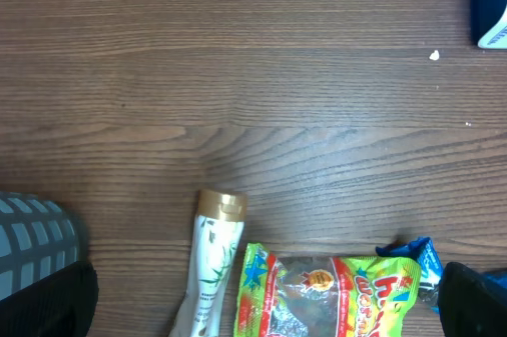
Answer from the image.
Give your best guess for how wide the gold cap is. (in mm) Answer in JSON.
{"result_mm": 27}
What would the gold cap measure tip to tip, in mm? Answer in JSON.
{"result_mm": 46}
